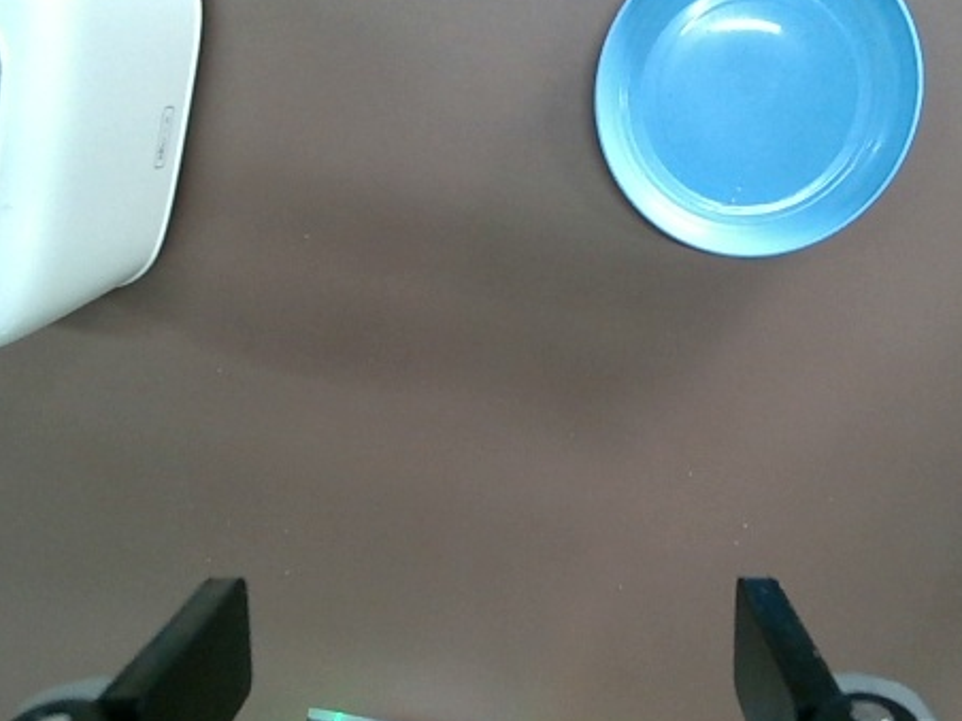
Operator: Swinging the camera to the right, is the toaster lost from view earlier or later than the middle of the current shot?
Robot: earlier
Operator: Should the operator aim the camera further left or right to push the blue plate seen at <760, 71> out of the frame sooner?
Robot: left
